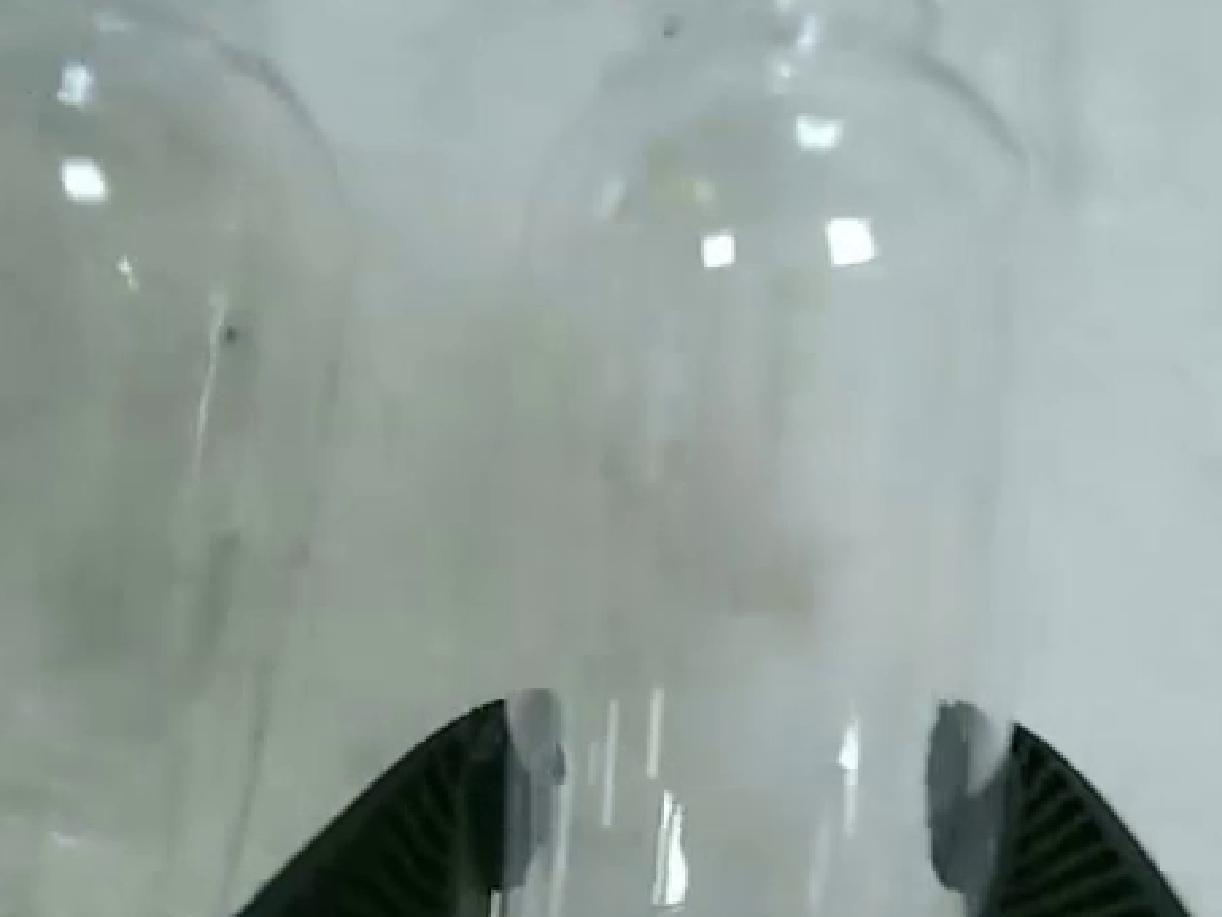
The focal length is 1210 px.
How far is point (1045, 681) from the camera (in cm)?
15.7
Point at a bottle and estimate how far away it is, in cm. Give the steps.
Pixel: (675, 327)
Opposite edges: (506, 602), (1002, 620)
Apparent size = √((1002 - 506)² + (620 - 602)²) = 496 px
Real size ≈ 6.2 cm
Depth = focal length × real size / apparent size = 1210 × 6.2 / 496 = 15.1 cm
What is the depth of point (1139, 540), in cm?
15.0
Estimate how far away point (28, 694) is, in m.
0.156
